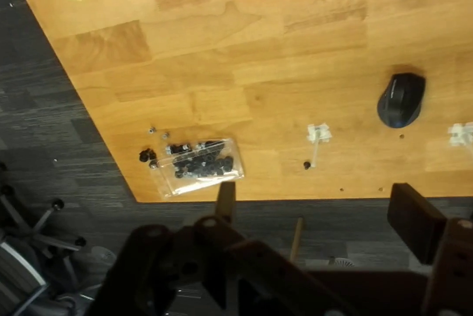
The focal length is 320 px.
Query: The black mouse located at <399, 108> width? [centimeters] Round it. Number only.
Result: 6
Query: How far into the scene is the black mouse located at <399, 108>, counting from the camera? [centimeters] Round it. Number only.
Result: 55
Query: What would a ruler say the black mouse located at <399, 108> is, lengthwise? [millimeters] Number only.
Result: 95
